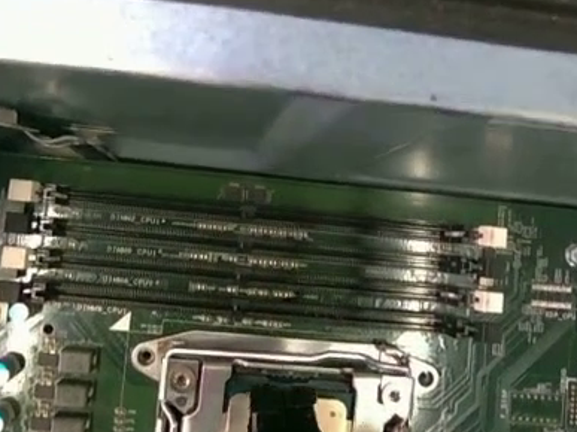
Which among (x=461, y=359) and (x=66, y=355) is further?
(x=461, y=359)

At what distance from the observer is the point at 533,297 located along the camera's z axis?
0.703 ft

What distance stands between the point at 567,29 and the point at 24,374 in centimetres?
18.4

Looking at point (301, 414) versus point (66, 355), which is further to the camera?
point (66, 355)

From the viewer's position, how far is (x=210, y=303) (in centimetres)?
19.5

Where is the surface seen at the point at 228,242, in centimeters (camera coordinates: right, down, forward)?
(-2.0, 0.8, 19.6)

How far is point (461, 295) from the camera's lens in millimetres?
199

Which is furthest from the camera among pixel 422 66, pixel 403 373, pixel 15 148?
pixel 403 373

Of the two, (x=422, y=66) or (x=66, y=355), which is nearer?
(x=422, y=66)

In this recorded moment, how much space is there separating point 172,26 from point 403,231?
0.164 metres

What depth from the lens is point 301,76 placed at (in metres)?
0.050

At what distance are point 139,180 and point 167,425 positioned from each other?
0.079 metres

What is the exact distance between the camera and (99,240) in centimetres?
18.8

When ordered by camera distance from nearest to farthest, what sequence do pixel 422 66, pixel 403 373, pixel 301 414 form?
pixel 422 66 → pixel 301 414 → pixel 403 373

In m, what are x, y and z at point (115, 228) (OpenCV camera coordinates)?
(-0.056, 0.004, 0.190)

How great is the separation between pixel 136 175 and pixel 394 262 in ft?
0.299

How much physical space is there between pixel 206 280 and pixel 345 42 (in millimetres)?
152

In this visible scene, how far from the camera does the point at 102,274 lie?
18.9cm

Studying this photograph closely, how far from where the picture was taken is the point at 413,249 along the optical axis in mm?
205

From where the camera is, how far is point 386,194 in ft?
0.669

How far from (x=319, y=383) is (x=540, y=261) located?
0.089m

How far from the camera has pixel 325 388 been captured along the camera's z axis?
7.76 inches

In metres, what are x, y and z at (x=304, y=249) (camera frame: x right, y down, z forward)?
(0.005, 0.011, 0.200)
